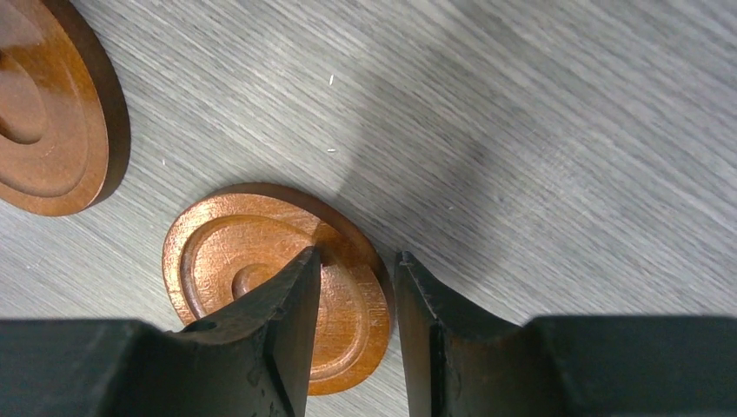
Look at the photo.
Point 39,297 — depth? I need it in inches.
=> 9.1 inches
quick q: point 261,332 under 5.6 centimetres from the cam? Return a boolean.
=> false
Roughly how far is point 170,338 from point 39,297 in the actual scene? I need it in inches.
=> 10.5 inches
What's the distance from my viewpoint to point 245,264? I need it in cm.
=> 16.1 centimetres
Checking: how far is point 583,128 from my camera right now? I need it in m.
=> 0.114 metres
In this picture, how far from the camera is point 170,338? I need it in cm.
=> 4.0 centimetres
